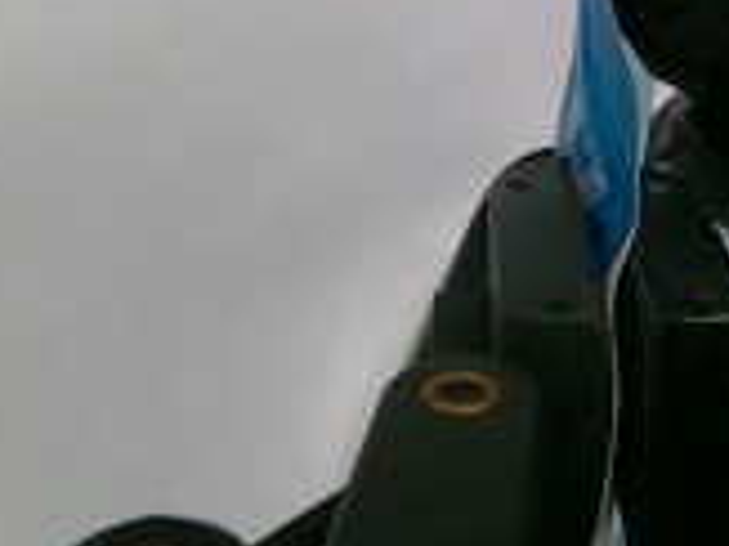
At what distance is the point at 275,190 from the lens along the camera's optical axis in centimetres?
23.7

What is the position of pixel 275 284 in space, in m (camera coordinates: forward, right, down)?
(0.231, -0.020, 0.002)

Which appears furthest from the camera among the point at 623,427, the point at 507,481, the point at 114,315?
the point at 114,315

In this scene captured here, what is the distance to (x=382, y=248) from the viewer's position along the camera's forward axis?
0.23m

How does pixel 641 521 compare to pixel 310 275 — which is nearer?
pixel 641 521

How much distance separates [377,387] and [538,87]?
0.289 feet

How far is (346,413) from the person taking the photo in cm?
22.5

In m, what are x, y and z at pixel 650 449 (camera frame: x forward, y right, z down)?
(0.082, 0.025, 0.015)

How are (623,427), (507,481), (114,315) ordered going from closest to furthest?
1. (507,481)
2. (623,427)
3. (114,315)

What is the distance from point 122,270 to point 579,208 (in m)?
0.15

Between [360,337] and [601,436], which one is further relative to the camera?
[360,337]

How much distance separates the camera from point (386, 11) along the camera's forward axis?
0.819ft

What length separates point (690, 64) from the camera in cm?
14.7

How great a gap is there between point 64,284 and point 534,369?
16.6 cm

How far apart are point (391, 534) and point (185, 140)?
0.19 metres

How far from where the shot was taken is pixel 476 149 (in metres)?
0.24

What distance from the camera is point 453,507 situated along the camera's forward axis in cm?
6.3

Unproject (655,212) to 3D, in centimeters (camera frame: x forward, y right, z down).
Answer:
(10.2, 3.2, -0.7)

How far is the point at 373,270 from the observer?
0.23 metres

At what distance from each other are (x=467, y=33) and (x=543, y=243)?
0.17 metres

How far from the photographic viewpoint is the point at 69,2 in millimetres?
244

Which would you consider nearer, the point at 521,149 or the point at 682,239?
the point at 682,239

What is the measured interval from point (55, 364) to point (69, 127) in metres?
0.06
